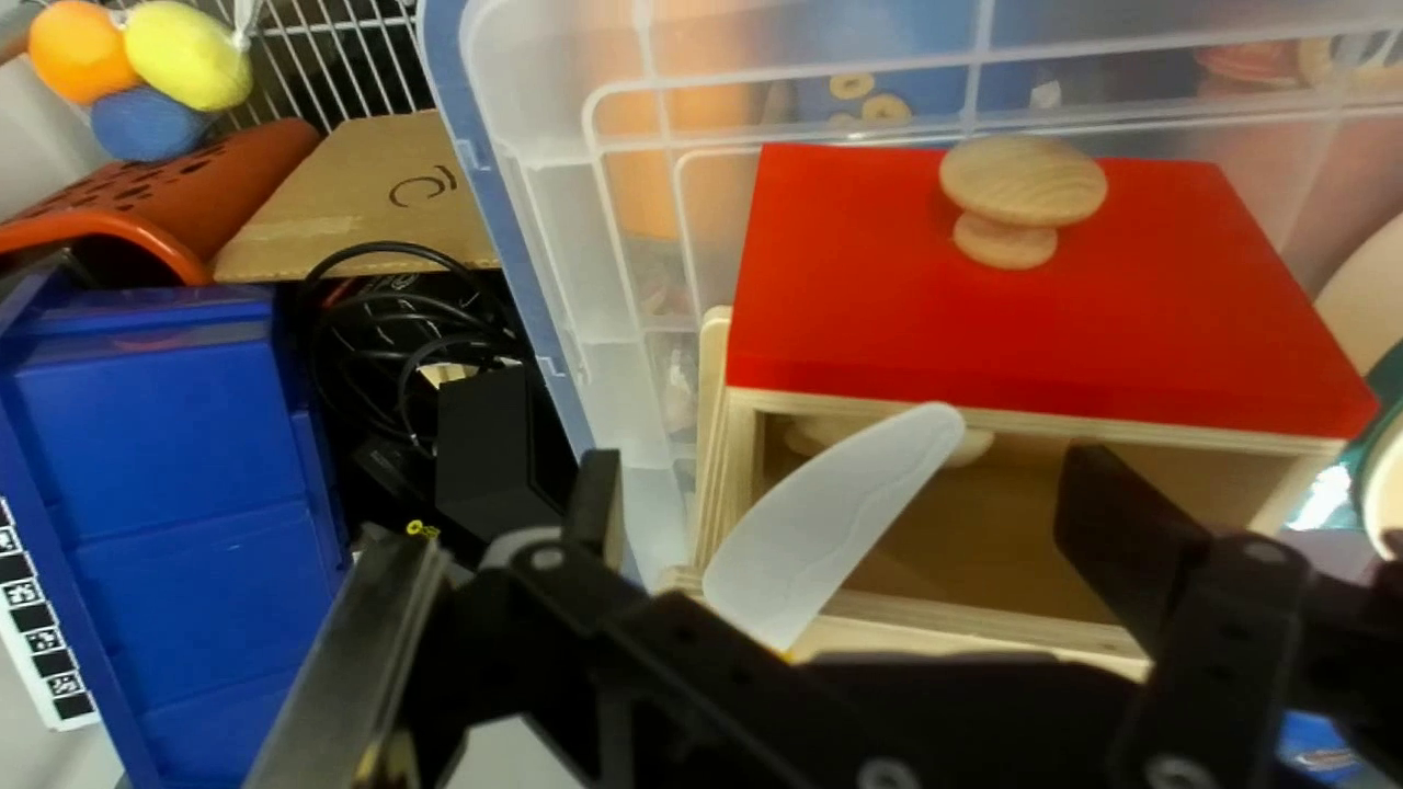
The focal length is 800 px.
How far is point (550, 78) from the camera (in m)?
0.222
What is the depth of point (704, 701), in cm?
8.0
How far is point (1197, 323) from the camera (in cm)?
15.4
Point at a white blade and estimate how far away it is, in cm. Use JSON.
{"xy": [811, 527], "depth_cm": 15.9}
